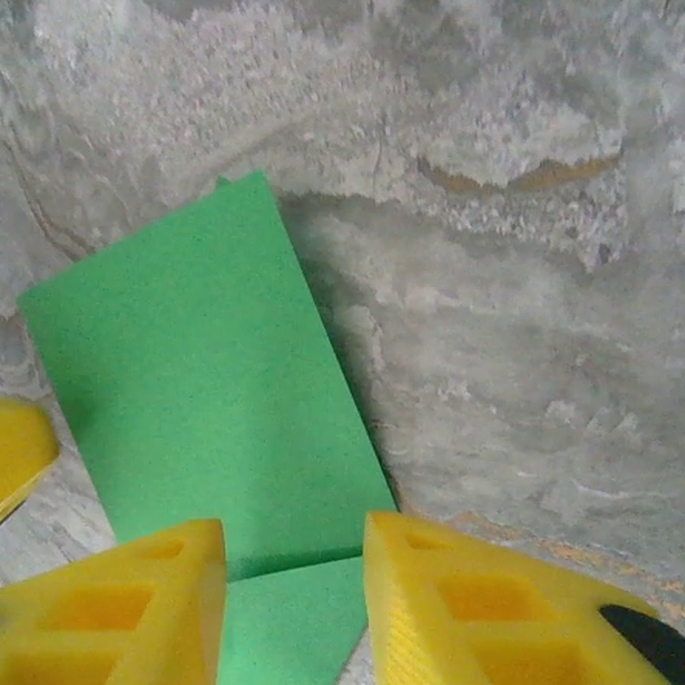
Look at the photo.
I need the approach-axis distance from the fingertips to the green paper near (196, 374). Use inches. The green paper near (196, 374): 2.7 in.
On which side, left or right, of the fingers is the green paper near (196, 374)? Easy: left.
